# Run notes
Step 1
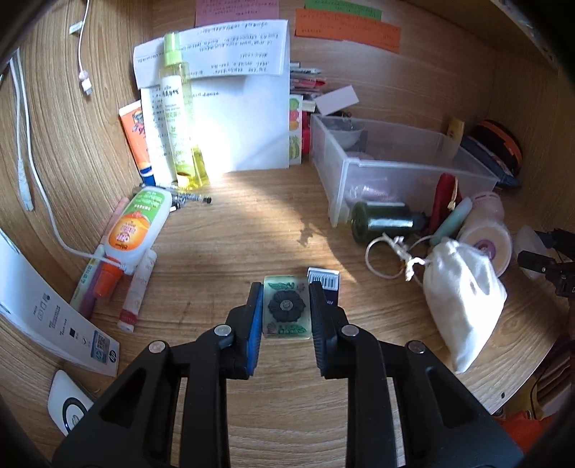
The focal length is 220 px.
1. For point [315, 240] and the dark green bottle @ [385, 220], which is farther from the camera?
Point [315, 240]
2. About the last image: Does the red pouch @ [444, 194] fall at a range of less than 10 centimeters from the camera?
No
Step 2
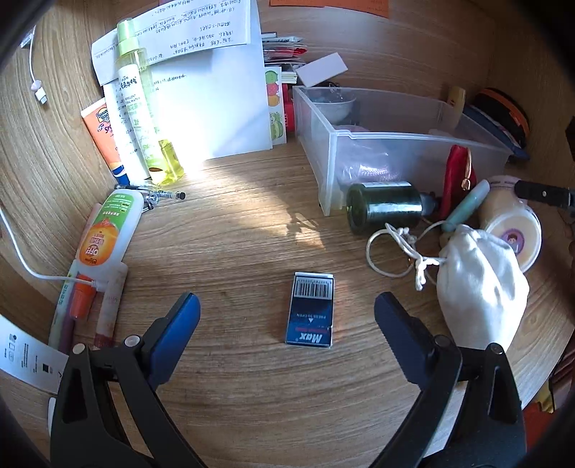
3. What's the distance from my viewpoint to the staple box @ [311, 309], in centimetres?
Around 13 centimeters
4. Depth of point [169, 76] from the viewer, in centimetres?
Around 18 centimeters
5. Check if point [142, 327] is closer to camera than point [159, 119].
Yes
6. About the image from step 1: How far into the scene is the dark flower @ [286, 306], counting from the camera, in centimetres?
Around 11 centimeters
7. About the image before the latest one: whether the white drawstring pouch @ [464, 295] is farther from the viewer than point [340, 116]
No
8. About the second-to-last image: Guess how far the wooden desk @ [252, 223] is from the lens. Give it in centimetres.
Around 24 centimeters
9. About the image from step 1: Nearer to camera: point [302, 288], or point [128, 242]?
Point [302, 288]
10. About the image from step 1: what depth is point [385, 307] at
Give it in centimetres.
Around 16 centimeters
